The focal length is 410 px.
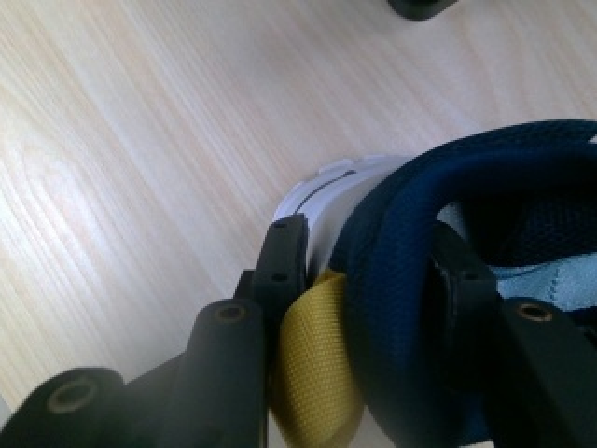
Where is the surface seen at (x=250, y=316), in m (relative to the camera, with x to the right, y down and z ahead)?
(-0.008, 0.016, 0.070)

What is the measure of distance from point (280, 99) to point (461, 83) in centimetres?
7.4

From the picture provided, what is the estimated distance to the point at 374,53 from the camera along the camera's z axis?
163mm

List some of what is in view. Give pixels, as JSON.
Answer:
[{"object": "navy collar", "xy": [402, 243]}]

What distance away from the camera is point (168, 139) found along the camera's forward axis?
17.5 cm

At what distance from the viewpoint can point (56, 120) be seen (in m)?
0.181

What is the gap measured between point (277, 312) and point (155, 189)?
0.119 meters

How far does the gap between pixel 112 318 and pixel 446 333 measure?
15.5 centimetres

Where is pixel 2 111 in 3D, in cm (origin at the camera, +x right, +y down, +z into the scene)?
(-13.0, -5.0, 18.4)

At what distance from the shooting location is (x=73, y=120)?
0.592ft

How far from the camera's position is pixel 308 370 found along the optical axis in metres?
0.072

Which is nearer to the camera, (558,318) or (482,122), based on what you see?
(558,318)

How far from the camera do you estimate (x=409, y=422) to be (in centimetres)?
7.2

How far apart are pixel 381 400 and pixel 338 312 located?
0.017 metres

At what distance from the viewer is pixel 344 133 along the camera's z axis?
166mm

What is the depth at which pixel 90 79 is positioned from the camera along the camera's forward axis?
0.179 m

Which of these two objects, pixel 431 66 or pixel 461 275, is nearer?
pixel 461 275
